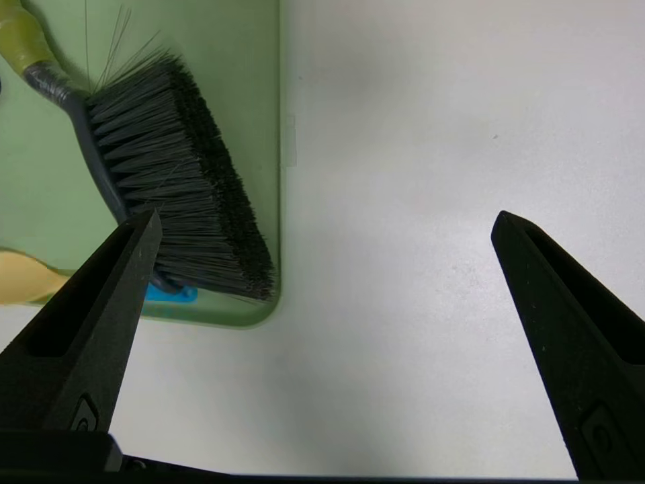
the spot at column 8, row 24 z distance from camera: 24.0 cm.
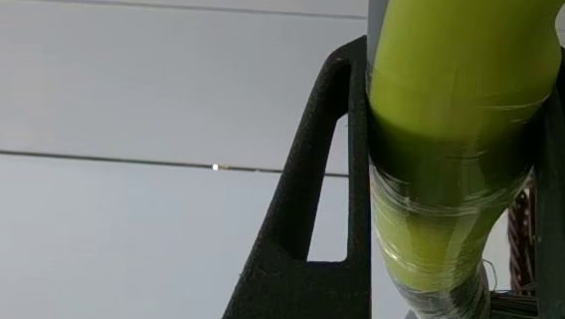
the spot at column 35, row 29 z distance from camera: 34.8 cm.
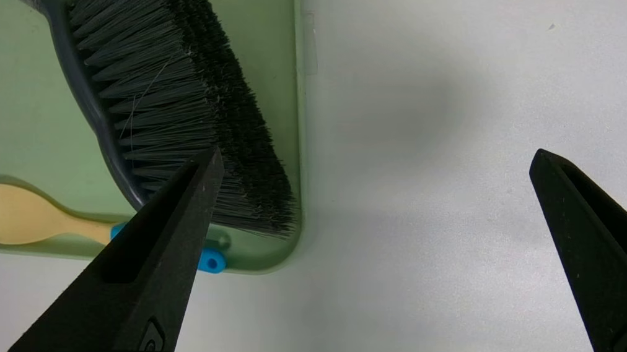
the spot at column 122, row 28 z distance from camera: 19.0 cm.
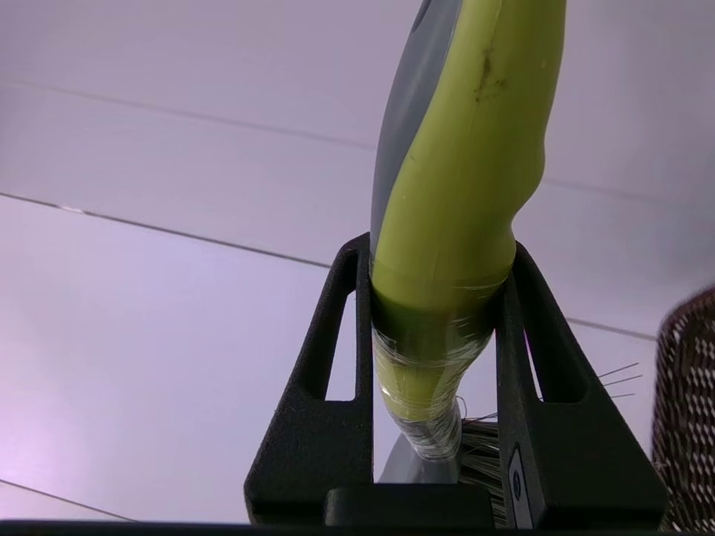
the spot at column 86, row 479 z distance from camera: 67.0 cm.
